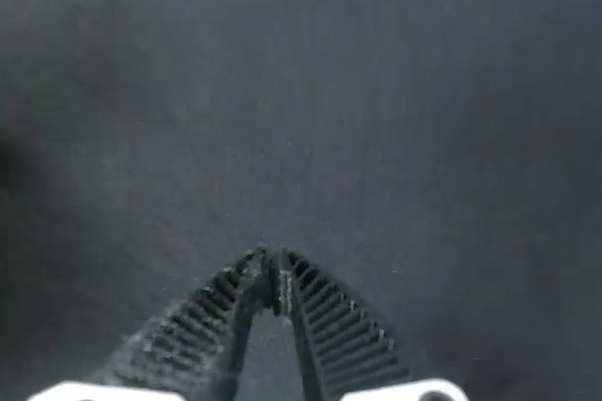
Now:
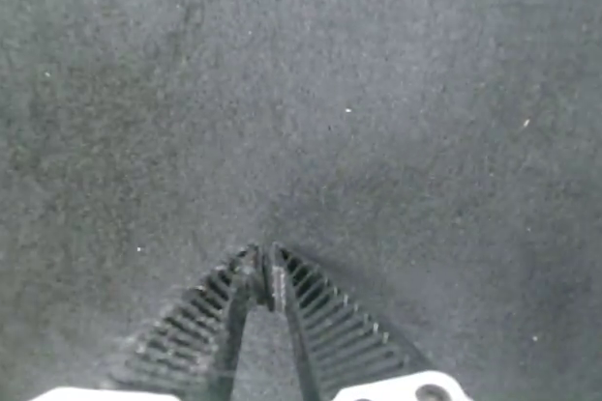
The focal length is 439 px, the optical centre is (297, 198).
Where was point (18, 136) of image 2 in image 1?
[123, 158]
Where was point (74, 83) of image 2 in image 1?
[153, 133]
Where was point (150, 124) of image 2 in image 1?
[189, 153]
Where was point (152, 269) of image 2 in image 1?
[186, 227]
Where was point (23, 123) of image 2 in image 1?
[126, 152]
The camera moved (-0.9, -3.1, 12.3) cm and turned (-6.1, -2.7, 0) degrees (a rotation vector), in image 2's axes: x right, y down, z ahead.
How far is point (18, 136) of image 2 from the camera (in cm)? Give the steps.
Same point in image 1: (123, 158)
Lens distortion: small
Corrected for the turn = (123, 158) rotated by (6.1, 2.7, 0) degrees = (144, 111)
Disparity in x = 144 - 18 = 126 px
Pixels from centre = 144 - 297 = -153 px
Depth = (focal length * move right - pixels from centre * move ahead) / disparity = (439 * (-0.9) - (-153) * 12.3) / 126 = (-395.1 - (-1881.9)) / 126 = 1486.8 / 126 = 11.8 cm
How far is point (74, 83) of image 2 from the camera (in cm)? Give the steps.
Same point in image 1: (153, 133)
Lens distortion: small
Corrected for the turn = (153, 133) rotated by (6.1, 2.7, 0) degrees = (173, 86)
Disparity in x = 173 - 74 = 99 px
Pixels from centre = 173 - 297 = -124 px
Depth = (focal length * move right - pixels from centre * move ahead) / disparity = (439 * (-0.9) - (-124) * 12.3) / 99 = (-395.1 - (-1525.2)) / 99 = 1130.1 / 99 = 11.4 cm
